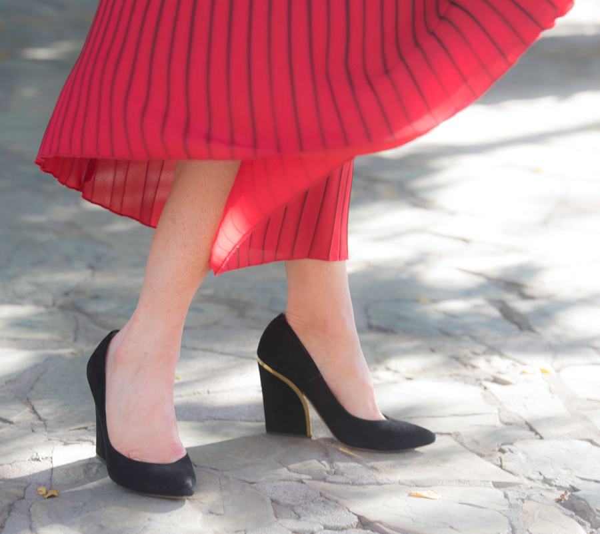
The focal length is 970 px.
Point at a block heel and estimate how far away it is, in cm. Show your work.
Pixel: (283, 405)
Endpoints: (259, 358), (300, 436)
Apparent size = √((300 − 259)² + (436 − 358)²) = 88 px
Physical size ≈ 11.0 cm
Distance = focal length × physical size ÷ apparent size = 970 × 11.0 ÷ 88 = 121.2 cm
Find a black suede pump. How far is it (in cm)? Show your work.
Pixel: (310, 383)
Endpoints: (258, 356), (413, 448)
Apparent size = √((413 − 258)² + (448 − 356)²) = 180 px
Physical size ≈ 22.0 cm
Distance = focal length × physical size ÷ apparent size = 970 × 22.0 ÷ 180 = 118.6 cm
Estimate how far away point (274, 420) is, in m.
1.215
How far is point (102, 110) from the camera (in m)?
0.975
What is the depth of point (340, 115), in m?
0.932
